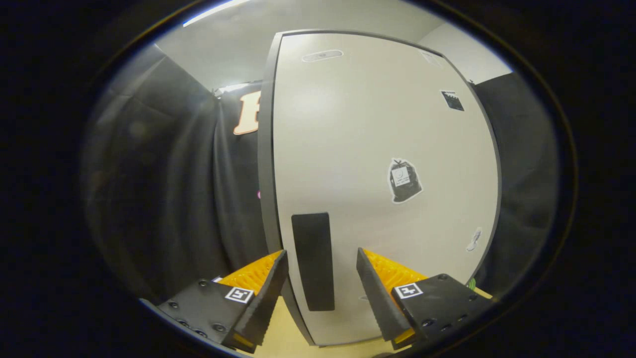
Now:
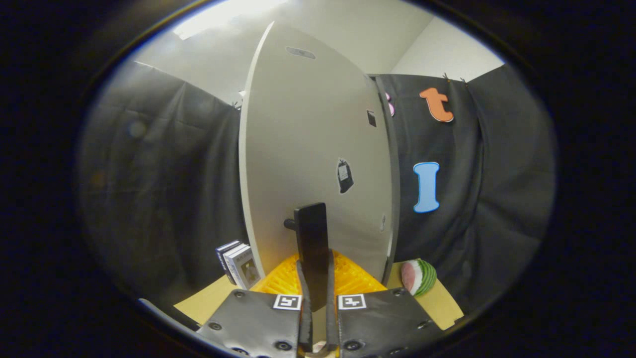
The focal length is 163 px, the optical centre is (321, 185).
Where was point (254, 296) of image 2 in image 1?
on the gripper
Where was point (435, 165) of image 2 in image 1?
hidden
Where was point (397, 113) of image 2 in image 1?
hidden
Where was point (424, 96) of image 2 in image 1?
hidden
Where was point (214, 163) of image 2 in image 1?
[183, 164]
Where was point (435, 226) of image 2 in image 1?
hidden
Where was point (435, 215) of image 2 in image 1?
hidden
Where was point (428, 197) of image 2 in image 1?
hidden
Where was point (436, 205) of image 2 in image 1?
hidden
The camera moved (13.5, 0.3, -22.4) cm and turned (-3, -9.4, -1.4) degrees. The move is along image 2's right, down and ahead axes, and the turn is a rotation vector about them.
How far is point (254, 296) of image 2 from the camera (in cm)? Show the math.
In image 1: it moves with the camera, so can't triangulate
Estimated depth ≈ 6.2 cm
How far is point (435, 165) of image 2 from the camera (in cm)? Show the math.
In image 1: hidden, so can't triangulate
Estimated depth ≈ 71.9 cm
